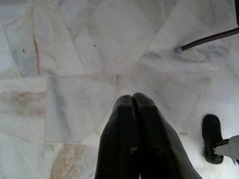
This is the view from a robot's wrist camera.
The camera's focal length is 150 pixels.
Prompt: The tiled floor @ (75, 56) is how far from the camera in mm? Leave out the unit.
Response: 762

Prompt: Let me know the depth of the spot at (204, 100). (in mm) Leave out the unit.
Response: 668

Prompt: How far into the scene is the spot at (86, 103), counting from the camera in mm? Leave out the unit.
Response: 723

